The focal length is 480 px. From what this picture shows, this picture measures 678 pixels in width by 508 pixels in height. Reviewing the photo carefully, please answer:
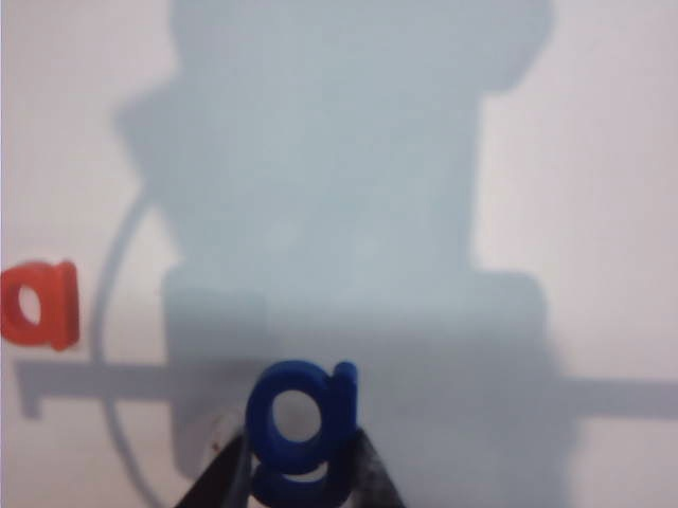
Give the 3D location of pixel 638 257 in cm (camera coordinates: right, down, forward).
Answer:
(6.9, 0.1, 11.4)

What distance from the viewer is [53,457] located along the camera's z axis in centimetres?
13.5

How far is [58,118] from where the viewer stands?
0.11 meters

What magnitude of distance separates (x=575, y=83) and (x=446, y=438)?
9.2 centimetres

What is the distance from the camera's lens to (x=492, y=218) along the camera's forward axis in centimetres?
11.3

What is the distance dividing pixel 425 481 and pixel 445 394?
1.04 inches

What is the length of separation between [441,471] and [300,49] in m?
0.11

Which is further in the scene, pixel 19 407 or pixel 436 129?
pixel 19 407

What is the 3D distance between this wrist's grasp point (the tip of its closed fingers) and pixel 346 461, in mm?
12

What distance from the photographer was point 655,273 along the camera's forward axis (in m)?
0.12

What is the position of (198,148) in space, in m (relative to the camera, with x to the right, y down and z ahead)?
(-0.034, -0.024, 0.113)

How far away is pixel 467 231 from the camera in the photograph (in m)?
0.11

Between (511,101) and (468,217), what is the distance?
27mm

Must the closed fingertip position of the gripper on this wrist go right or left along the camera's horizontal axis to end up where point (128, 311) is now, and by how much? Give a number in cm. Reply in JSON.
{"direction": "left", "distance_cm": 4.6}

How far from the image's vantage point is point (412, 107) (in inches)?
4.26

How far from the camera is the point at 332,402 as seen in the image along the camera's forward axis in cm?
9.9

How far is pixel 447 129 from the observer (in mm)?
109

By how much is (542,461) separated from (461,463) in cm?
2.1

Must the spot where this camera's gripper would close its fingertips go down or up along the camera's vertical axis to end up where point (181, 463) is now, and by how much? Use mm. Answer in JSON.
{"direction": "down", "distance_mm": 21}

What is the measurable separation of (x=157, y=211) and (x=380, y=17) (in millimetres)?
68

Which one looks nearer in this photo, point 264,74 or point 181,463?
point 264,74

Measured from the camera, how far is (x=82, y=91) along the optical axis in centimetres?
11.1

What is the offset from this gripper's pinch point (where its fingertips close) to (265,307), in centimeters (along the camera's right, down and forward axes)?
(-1.1, -2.3, 2.6)

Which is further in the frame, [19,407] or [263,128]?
[19,407]

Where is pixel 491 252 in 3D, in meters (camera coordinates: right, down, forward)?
(0.035, 0.000, 0.115)
